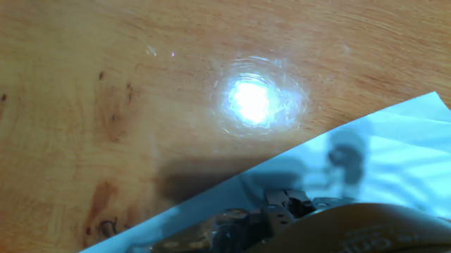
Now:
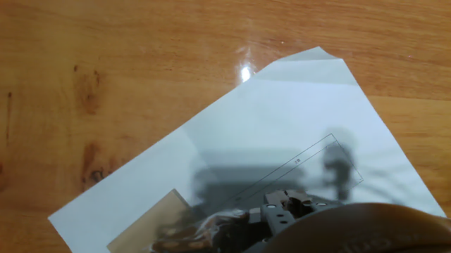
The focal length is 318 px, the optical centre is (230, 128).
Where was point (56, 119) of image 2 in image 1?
[62, 141]
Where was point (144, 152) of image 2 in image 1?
[177, 204]
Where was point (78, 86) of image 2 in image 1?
[101, 101]
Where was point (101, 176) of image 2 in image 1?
[114, 230]
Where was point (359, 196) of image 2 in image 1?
out of view
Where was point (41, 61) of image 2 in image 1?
[56, 59]
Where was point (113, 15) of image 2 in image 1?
[164, 12]
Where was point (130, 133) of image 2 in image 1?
[162, 175]
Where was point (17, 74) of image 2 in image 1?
[20, 71]
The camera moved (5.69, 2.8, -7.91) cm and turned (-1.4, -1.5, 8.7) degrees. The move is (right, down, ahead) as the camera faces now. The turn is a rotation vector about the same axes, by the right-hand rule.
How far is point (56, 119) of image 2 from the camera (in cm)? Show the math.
In image 1: (62, 141)
Lens distortion: small
Without the rotation = (62, 141) rotated by (1.4, 1.5, -8.7) degrees = (76, 157)
Shift in y = 157 − 119 = 38 px
Pixels from centre = 157 − 128 = 29 px
Depth = (focal length × move down − pixels from centre × move ahead) ÷ shift = (318 × 2.8 − 29 × (-7.91)) ÷ 38 = (890.4 − (-229.39)) ÷ 38 = 1119.79 ÷ 38 = 29.5 cm
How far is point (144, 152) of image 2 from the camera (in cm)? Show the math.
In image 1: (177, 204)
Lens distortion: small
Without the rotation = (177, 204) rotated by (1.4, 1.5, -8.7) degrees = (197, 202)
Shift in x = 197 − 144 = 53 px
Pixels from centre = 197 − 230 = -33 px
Depth = (focal length × move right − pixels from centre × move ahead) ÷ shift = (318 × 5.69 − (-33) × (-7.91)) ÷ 53 = (1809.42 − 261.03) ÷ 53 = 1548.39 ÷ 53 = 29.2 cm
